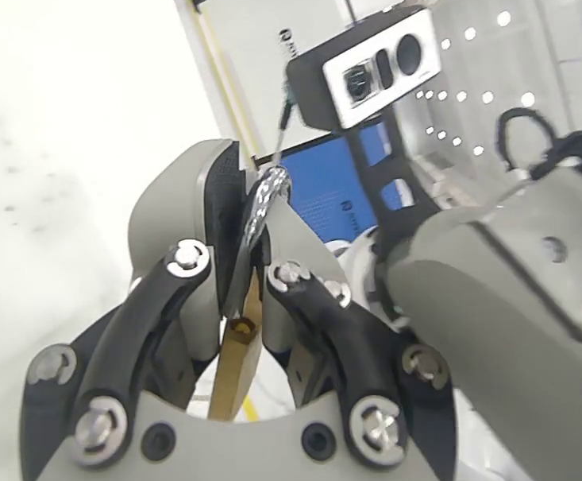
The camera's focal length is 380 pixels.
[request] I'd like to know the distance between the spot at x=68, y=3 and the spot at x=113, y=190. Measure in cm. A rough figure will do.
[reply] 17 centimeters
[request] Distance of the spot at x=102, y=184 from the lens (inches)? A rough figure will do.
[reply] 11 inches
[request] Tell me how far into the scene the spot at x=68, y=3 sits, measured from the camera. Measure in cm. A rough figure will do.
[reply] 28 centimeters
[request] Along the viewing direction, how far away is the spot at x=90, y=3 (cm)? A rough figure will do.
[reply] 31 centimeters
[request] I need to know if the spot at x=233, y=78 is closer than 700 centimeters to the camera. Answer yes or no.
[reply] yes
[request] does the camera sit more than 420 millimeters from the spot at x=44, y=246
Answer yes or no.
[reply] no
